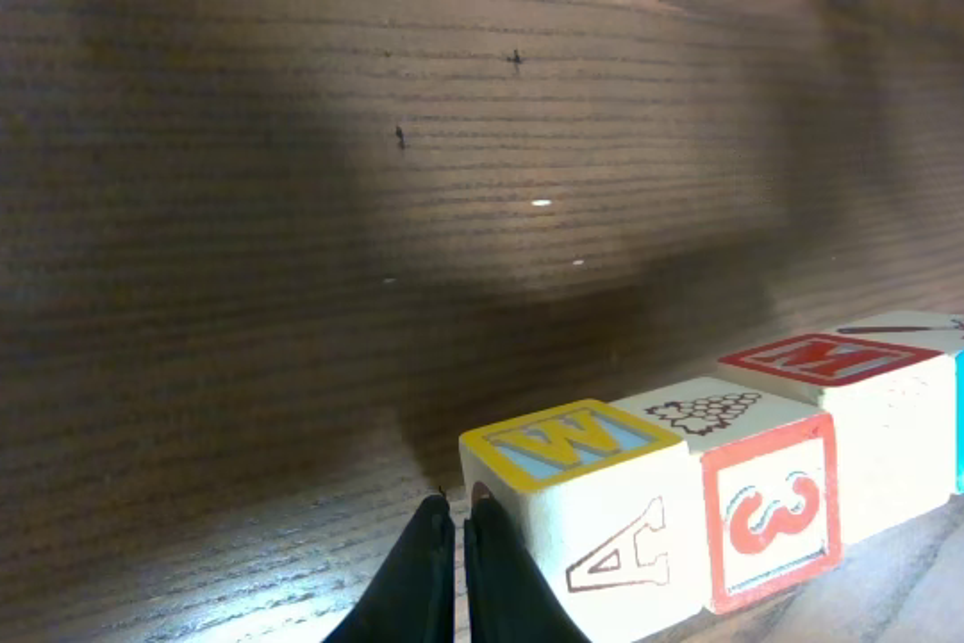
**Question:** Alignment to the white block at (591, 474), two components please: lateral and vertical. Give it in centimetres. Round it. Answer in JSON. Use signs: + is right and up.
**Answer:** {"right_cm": 2, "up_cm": 2}

